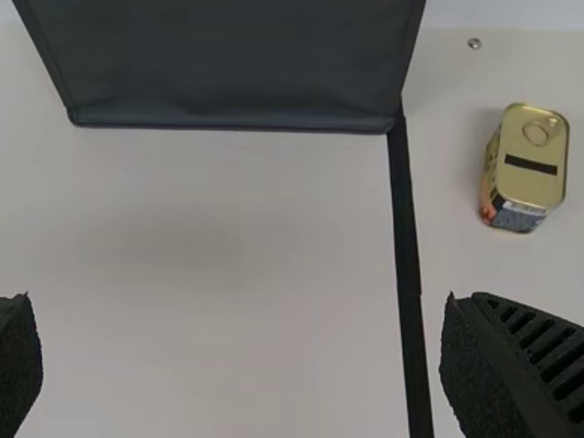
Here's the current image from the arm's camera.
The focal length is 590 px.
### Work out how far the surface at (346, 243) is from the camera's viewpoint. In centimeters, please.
49.2 centimeters

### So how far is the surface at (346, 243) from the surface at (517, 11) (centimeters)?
30.7 centimeters

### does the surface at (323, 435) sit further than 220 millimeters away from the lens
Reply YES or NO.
YES

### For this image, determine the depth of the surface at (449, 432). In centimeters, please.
41.7 centimeters

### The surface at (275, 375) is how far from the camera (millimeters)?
434 millimeters

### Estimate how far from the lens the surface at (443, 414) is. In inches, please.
16.7 inches

